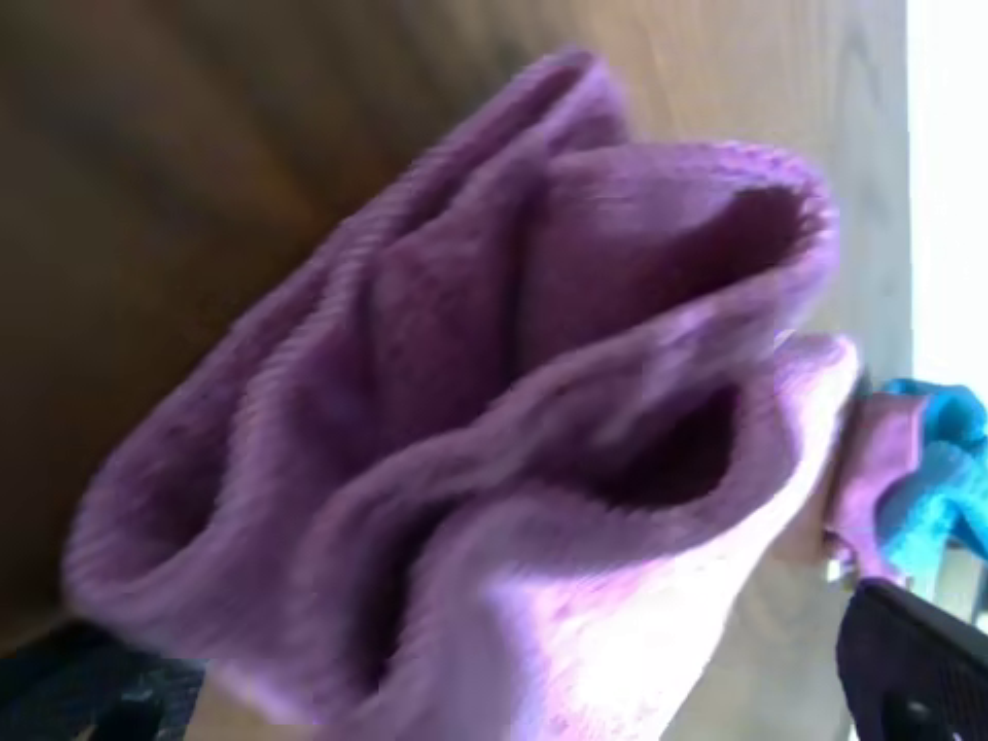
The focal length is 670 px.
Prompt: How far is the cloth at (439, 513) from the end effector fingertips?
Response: 2.7 cm

